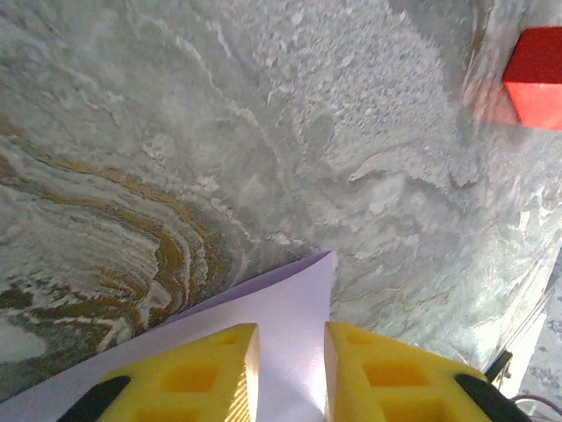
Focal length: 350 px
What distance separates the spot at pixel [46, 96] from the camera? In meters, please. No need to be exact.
0.06
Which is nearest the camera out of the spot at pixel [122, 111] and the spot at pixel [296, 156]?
spot at pixel [122, 111]
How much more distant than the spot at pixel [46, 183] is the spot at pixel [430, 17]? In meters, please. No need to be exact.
0.06
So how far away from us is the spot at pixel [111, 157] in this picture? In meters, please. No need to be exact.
0.07
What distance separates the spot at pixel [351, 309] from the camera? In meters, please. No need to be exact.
0.15
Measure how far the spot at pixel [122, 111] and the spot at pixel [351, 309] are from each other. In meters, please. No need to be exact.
0.12
